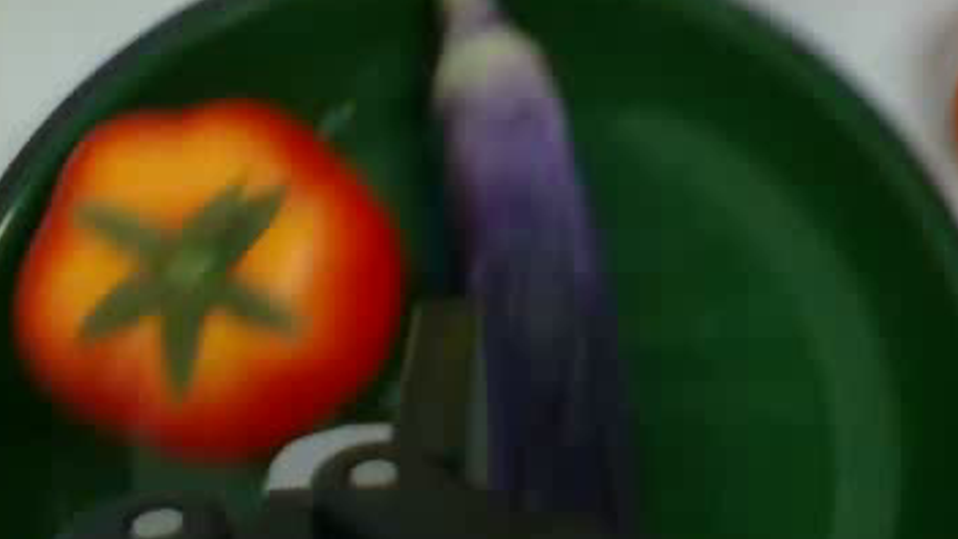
1. Estimate depth: the long purple eggplant. Use cm.
Estimated at 32.2 cm.
2. The green plate at x=820, y=357 and the tomato at x=213, y=265: distance, in cm?
The distance is about 13.0 cm.
3. need width of the tomato
Use cm.
Probably around 6.8 cm.
